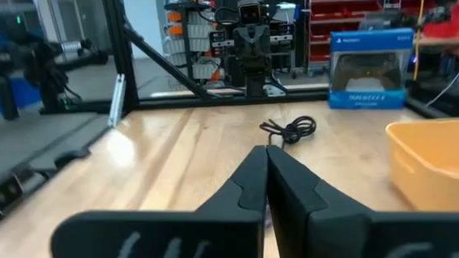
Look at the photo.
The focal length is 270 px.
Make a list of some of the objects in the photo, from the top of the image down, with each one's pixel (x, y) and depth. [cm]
1. red storage bin: [358, 9]; 409.6 cm
2. red storage bin: [325, 12]; 415.0 cm
3. red storage bin: [347, 27]; 414.0 cm
4. red storage bin: [319, 32]; 423.7 cm
5. red storage bin: [319, 53]; 433.5 cm
6. blue controller box: [367, 68]; 63.6 cm
7. coiled black cable: [304, 126]; 54.8 cm

